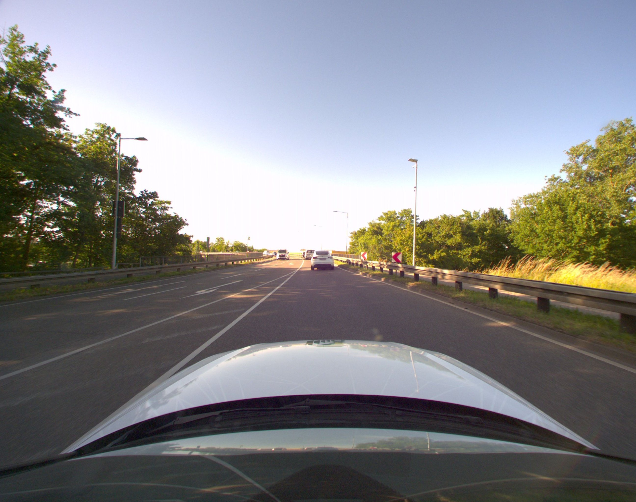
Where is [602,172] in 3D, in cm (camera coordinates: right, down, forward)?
(5738, -1558, 4868)

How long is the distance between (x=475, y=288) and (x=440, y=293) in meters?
2.63

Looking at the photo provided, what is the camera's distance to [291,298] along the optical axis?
25.9 feet

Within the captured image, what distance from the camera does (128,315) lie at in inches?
239

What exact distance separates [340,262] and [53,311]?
21.9 m

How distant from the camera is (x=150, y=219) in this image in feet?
63.6

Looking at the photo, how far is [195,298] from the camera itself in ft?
26.4

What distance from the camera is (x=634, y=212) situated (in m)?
31.6

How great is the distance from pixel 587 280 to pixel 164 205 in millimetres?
28391

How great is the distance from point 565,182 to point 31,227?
69.1 m

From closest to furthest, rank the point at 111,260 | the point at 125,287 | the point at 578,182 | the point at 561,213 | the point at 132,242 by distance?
the point at 125,287, the point at 111,260, the point at 132,242, the point at 561,213, the point at 578,182

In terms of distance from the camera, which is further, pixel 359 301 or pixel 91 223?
pixel 91 223

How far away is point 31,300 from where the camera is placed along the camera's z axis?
27.4 ft

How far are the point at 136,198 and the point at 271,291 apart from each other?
49.3 ft

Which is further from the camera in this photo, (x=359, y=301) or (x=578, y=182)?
(x=578, y=182)

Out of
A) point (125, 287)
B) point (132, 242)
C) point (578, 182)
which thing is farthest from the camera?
point (578, 182)

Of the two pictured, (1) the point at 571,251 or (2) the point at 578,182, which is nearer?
(1) the point at 571,251

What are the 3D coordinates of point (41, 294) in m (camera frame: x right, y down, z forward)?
(-10.39, 1.66, 8.79)

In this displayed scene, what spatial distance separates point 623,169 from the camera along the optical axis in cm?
3896

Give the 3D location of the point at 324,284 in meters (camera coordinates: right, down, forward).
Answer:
(0.11, 1.59, 10.92)

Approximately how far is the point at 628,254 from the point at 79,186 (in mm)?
53767

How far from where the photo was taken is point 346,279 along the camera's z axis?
12734 mm

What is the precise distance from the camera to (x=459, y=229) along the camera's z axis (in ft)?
112
